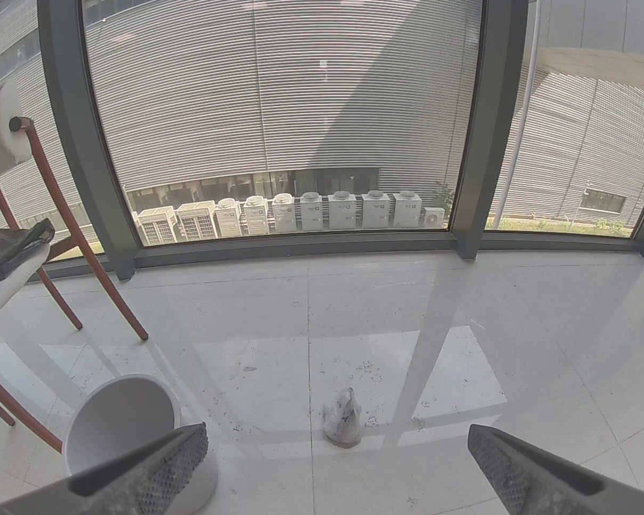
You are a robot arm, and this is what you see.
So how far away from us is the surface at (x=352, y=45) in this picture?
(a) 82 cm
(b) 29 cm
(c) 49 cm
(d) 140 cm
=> (a)
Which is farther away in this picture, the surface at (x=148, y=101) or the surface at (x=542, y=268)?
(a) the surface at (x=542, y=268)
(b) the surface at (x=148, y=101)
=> (a)
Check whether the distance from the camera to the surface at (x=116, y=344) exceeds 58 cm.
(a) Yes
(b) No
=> (a)
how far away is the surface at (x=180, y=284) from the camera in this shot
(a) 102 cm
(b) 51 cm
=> (a)
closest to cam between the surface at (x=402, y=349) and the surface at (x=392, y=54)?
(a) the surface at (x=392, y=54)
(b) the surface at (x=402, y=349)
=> (b)
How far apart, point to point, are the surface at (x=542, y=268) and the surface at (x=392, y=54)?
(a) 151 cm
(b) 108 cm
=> (b)
